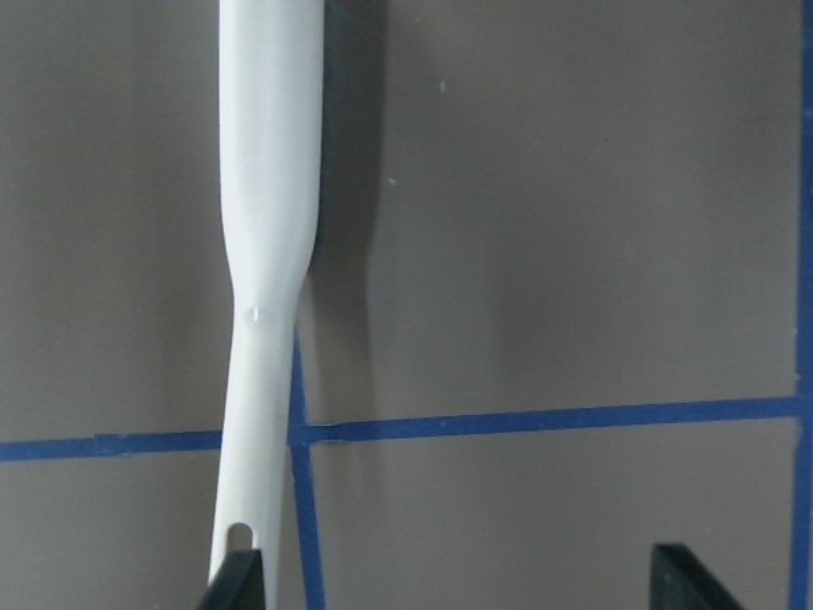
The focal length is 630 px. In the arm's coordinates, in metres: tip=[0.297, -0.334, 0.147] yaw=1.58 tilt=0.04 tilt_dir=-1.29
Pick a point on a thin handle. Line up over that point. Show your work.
Thin handle: pixel (260, 411)
Going straight down, the gripper lands at: (445, 417)
Error right in the picture ~ -0.073 m
Error up in the picture ~ 0.019 m
Picture right, in the arm's axes = (cos(yaw), sin(yaw)) = (cos(1.58), sin(1.58)) = (-0.009, 1.000)
Picture up, in the arm's axes = (-sin(yaw), cos(yaw)) = (-1.000, -0.009)
Move = error right * picture right + error up * picture up = -0.073 * (-0.009, 1.000) + 0.019 * (-1.000, -0.009) = (-0.018, -0.073) m
New position = tip + move = (0.297, -0.334) + (-0.018, -0.073) = (0.279, -0.407) m
Length of the move = sqrt((-0.018)**2 + (-0.073)**2) = 0.075 m
Already lined up (within 0.02 m)? 0.075 >= 0.02, so no
